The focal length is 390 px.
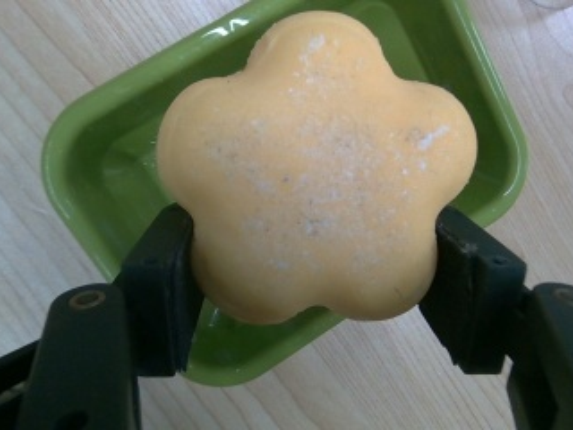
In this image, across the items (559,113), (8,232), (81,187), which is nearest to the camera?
(81,187)

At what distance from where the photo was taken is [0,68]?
0.125 metres

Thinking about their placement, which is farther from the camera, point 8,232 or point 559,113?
point 559,113

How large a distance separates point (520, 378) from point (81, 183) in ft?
0.353

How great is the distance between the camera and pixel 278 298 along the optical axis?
68mm

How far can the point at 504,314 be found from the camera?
0.223 feet

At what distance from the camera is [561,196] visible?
166 millimetres

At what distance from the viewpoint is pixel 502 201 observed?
0.114 m

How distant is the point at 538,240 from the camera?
166 millimetres

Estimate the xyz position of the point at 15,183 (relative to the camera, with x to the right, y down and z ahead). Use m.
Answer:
(-0.091, -0.011, 0.129)

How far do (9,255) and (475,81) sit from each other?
15.8 cm

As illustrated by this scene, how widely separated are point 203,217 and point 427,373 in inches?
5.43

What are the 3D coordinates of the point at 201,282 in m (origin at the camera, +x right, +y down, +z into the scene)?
(-0.016, 0.013, 0.075)

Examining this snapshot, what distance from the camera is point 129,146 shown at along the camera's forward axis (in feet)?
0.398

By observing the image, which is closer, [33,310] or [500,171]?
[500,171]

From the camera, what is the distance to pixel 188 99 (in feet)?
0.218

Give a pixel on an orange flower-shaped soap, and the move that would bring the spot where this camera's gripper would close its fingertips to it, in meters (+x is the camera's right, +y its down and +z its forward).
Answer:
(317, 165), offset (-0.003, -0.015, -0.047)

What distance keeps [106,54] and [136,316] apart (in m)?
0.101

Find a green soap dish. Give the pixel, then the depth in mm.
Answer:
(94, 169), 113 mm
